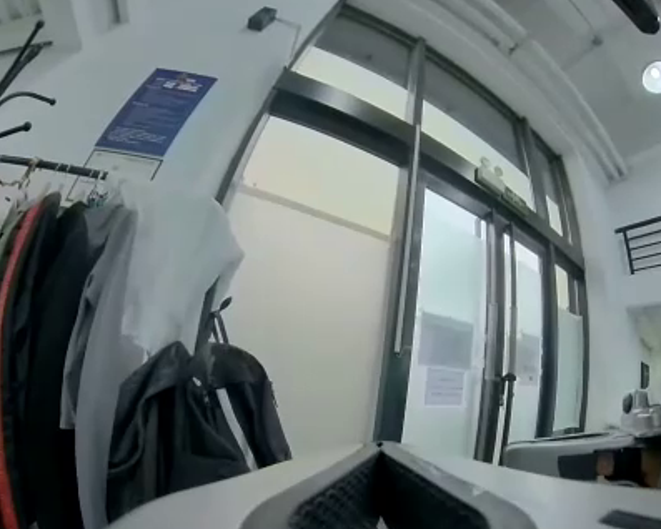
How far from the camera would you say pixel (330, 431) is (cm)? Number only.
98.4
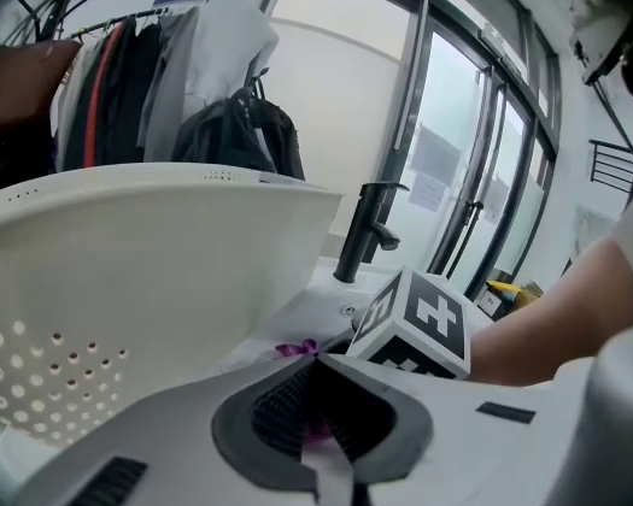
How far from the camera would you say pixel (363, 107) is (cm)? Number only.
91.2
